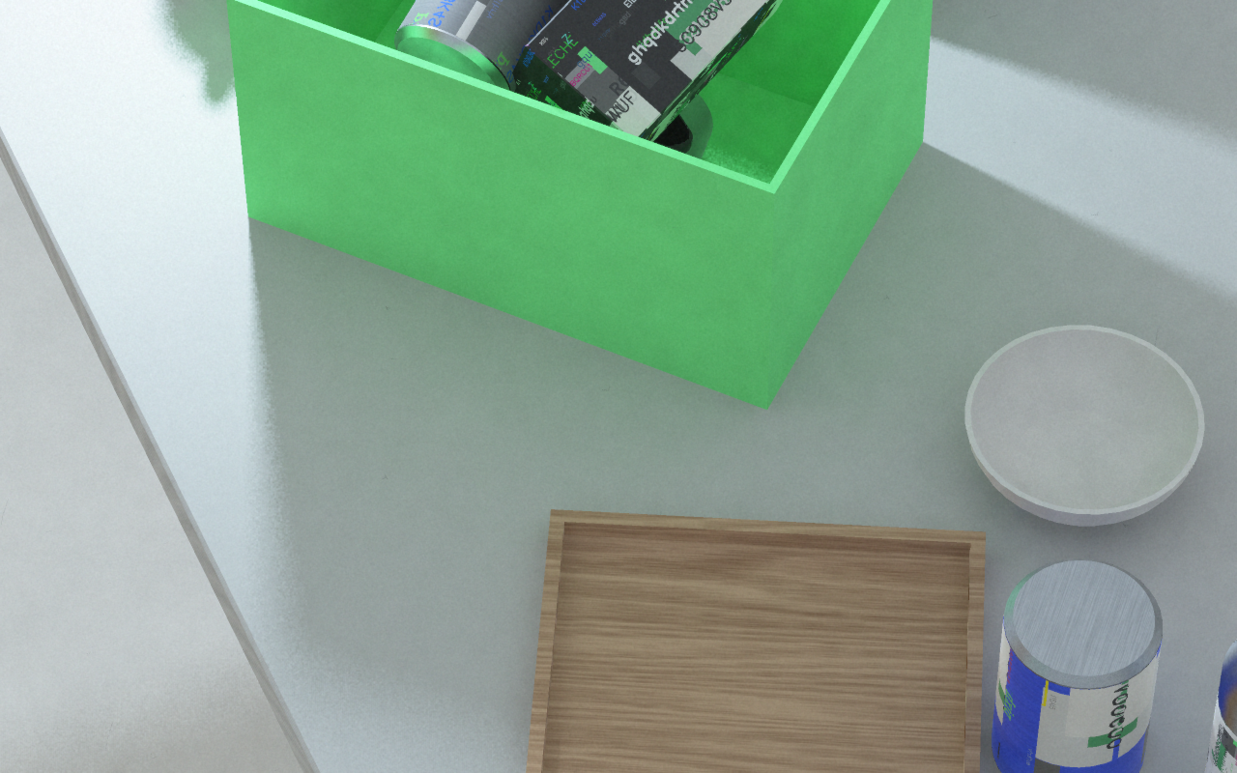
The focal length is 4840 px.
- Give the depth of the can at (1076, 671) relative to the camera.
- ~2.23 m
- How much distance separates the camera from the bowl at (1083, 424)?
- ~2.45 m
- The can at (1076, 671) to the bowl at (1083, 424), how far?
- ~0.25 m
